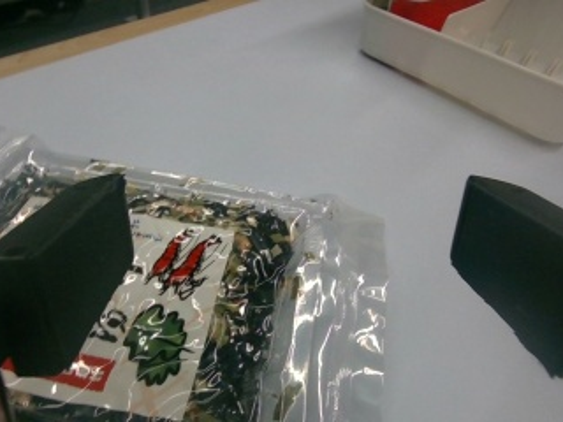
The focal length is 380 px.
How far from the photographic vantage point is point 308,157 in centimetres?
28.1

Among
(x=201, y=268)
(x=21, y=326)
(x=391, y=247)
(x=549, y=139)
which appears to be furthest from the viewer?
(x=549, y=139)

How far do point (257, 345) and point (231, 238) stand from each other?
61mm

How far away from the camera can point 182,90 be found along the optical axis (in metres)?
0.325

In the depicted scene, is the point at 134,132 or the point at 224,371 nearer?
the point at 224,371

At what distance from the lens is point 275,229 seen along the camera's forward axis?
0.720 ft

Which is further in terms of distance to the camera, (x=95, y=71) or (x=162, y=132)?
(x=95, y=71)

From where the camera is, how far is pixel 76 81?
31.9 centimetres

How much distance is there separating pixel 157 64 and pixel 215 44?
0.221 feet

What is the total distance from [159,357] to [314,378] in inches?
2.71

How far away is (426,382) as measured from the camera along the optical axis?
0.182 metres

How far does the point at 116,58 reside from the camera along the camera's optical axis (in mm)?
350

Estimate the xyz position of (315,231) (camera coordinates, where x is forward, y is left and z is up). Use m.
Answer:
(0.225, -0.020, -0.012)

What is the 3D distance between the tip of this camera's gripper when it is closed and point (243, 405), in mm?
98

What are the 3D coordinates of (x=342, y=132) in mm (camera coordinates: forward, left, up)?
(305, -48, 62)

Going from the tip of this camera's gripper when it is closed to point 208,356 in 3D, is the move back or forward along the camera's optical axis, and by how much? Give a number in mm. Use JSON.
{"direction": "forward", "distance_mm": 56}

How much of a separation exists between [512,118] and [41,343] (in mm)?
358

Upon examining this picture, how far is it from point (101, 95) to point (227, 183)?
0.484ft

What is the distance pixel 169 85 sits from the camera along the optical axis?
32.8cm

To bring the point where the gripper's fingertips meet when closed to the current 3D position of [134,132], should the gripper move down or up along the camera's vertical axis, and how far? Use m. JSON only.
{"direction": "up", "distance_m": 0.054}

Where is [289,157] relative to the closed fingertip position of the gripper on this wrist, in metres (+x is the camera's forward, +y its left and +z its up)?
(0.172, -0.004, 0.035)

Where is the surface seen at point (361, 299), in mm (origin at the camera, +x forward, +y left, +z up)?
(204, -42, -47)

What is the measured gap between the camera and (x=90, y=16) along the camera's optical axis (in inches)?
72.91

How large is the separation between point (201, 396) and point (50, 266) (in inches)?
4.38

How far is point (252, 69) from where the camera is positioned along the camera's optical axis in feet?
1.177

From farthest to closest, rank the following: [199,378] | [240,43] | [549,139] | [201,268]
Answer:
[240,43]
[549,139]
[201,268]
[199,378]

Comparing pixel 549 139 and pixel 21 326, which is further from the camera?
pixel 549 139
